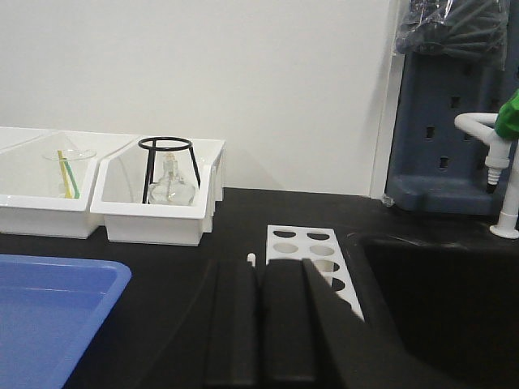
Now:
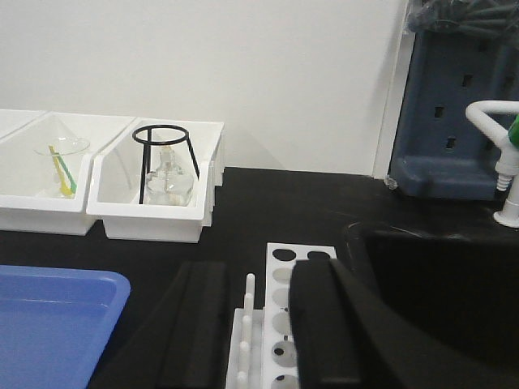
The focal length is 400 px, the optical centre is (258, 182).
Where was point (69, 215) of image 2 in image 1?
[72, 215]
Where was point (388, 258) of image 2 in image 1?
[387, 266]
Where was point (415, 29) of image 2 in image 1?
[404, 51]
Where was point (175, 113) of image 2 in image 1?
[178, 133]
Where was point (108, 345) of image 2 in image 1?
[106, 328]
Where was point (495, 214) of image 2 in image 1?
[491, 227]
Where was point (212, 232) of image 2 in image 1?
[212, 238]
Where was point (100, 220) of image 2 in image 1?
[103, 226]
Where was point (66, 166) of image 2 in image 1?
[72, 173]
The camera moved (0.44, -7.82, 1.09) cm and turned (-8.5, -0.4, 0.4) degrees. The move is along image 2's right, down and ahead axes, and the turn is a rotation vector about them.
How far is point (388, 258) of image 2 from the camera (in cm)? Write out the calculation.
Same point in image 1: (387, 266)
Lens distortion: small
Corrected for the turn = (387, 266) rotated by (8.5, 0.4, -0.4) degrees = (388, 205)
Disparity in y = 205 − 258 = -53 px
Pixels from centre = 205 − 182 = 23 px
Depth = (focal length × move down − pixels from centre × move ahead) / disparity = (400 × (-7.82) − 23 × 1.09) / (-53) = (-3128 − 25.07) / (-53) = -3153.07 / (-53) = 59.5 cm
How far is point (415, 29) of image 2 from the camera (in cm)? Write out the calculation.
Same point in image 1: (404, 51)
Lens distortion: small
Corrected for the turn = (404, 51) rotated by (8.5, 0.4, -0.4) degrees = (415, -20)
Disparity in y = -20 − 29 = -49 px
Pixels from centre = -20 − 182 = -202 px
Depth = (focal length × move down − pixels from centre × move ahead) / disparity = (400 × (-7.82) − (-202) × 1.09) / (-49) = (-3128 − (-220.18)) / (-49) = -2907.82 / (-49) = 59.3 cm
